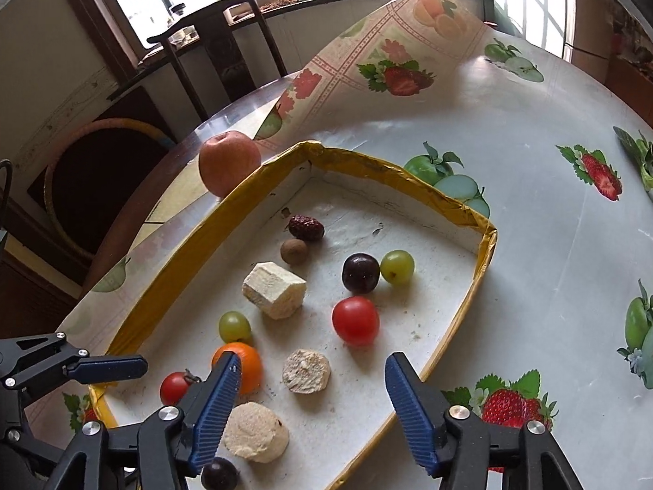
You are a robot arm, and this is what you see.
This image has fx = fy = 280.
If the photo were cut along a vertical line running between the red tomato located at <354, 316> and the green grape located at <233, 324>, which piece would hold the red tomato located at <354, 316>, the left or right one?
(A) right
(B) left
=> A
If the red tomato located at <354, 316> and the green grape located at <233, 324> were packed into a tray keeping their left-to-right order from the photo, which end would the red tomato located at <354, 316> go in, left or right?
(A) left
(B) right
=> B
